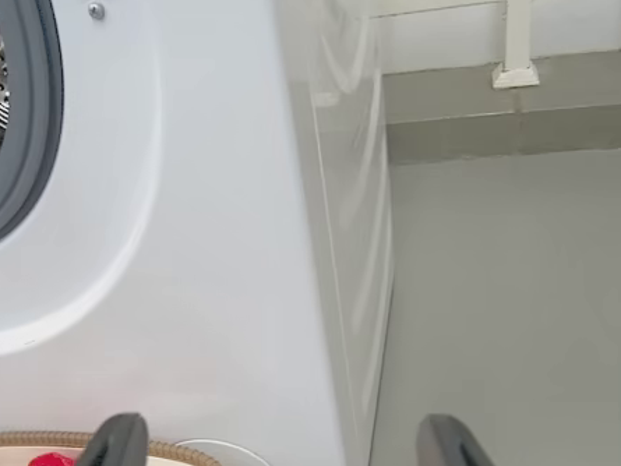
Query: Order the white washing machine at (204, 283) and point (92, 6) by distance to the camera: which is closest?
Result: Point (92, 6)
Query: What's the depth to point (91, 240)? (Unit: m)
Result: 0.45 meters
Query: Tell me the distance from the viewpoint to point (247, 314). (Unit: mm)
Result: 445 millimeters
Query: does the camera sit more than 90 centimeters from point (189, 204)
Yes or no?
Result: No
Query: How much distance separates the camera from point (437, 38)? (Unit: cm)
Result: 124 centimeters
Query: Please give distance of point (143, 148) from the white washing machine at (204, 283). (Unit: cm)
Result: 9 centimeters
